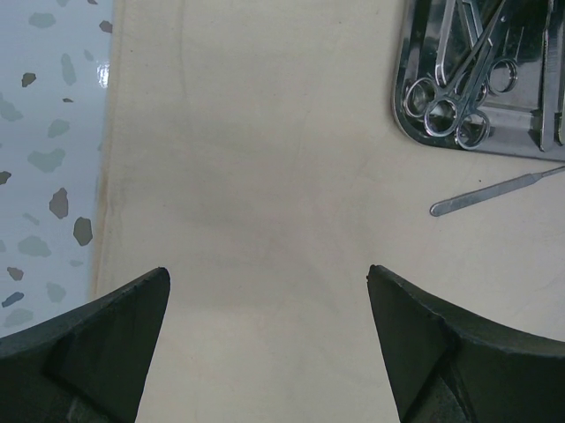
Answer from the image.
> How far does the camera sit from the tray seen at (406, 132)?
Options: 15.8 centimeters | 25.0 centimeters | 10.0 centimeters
25.0 centimeters
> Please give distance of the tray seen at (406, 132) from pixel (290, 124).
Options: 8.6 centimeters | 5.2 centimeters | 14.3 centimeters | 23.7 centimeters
8.6 centimeters
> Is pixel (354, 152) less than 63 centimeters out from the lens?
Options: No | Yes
Yes
